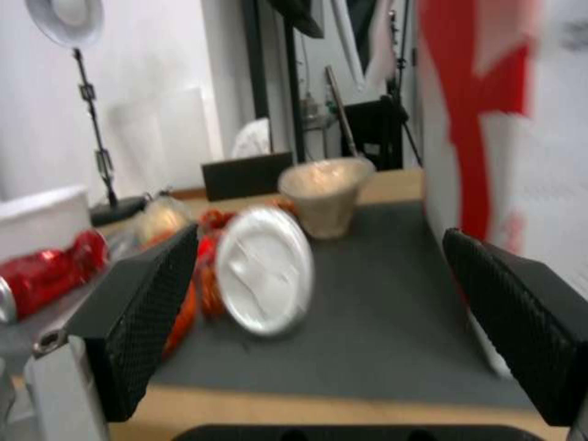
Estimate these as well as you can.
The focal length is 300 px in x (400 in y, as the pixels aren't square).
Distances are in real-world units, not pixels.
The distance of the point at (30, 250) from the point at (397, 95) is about 1988 millimeters.
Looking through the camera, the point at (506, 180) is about 178 millimeters away.
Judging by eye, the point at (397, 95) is 1986 millimeters from the camera.
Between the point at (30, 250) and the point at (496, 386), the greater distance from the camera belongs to the point at (30, 250).
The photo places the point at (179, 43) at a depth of 865 millimeters.
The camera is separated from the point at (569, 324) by 69 millimeters.
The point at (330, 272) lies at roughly 369 millimeters from the camera.
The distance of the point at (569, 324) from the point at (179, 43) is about 982 millimeters.
